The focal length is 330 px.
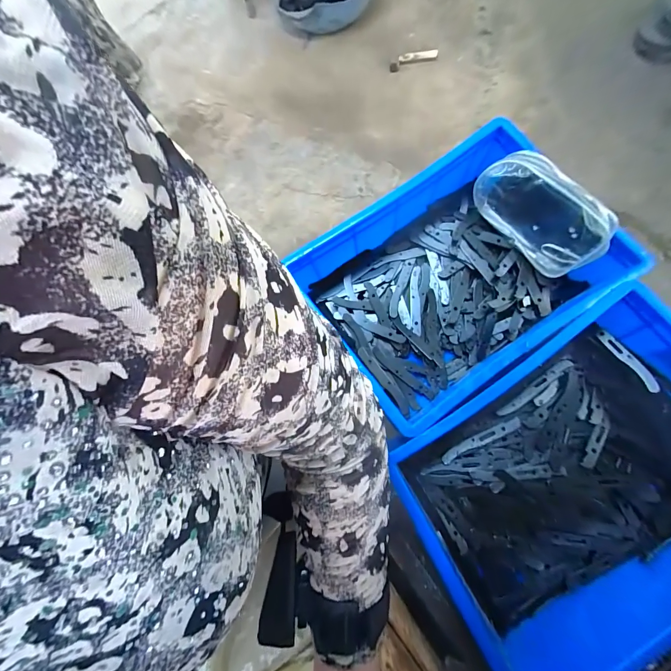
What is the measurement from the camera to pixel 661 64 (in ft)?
4.111

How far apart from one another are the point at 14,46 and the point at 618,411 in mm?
629

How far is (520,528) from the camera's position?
1.466 ft

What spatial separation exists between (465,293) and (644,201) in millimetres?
1274

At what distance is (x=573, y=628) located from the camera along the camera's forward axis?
38.7 cm

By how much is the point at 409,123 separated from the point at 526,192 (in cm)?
132.3

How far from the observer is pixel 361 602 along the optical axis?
0.780ft

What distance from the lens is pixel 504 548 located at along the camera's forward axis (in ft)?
1.473

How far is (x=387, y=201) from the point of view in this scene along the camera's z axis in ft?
1.564

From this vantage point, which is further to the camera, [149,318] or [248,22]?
[248,22]

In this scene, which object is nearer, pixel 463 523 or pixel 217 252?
pixel 217 252

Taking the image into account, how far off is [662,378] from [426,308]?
13.01 inches

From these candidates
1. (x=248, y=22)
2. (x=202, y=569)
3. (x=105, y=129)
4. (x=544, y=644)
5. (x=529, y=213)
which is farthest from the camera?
(x=248, y=22)

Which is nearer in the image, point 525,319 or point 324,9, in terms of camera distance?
point 525,319

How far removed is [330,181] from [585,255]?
4.051 feet

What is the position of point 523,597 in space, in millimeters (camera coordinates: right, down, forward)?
(258, 356, 444)

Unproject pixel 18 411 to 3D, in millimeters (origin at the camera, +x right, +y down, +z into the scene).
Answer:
(-76, 18, 82)

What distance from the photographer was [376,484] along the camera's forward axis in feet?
0.766

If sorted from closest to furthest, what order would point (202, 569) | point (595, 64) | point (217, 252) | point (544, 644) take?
point (217, 252)
point (202, 569)
point (544, 644)
point (595, 64)

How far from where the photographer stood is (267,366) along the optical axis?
0.141m

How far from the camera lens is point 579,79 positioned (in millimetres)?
1402

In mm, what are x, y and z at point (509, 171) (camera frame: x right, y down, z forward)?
(253, -239, 460)

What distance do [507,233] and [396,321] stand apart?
0.757 ft
